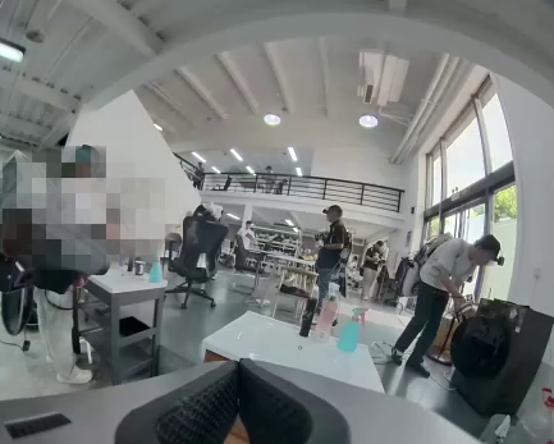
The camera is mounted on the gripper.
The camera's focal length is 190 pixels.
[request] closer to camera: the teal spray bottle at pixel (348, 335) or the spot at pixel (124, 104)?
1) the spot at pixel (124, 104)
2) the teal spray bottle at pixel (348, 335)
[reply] 2
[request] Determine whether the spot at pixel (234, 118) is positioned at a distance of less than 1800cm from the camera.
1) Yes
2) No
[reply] 1
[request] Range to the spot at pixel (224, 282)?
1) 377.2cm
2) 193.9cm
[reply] 1
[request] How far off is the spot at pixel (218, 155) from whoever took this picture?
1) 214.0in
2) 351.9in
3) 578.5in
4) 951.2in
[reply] 2
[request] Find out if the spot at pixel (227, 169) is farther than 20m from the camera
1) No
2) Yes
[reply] 1
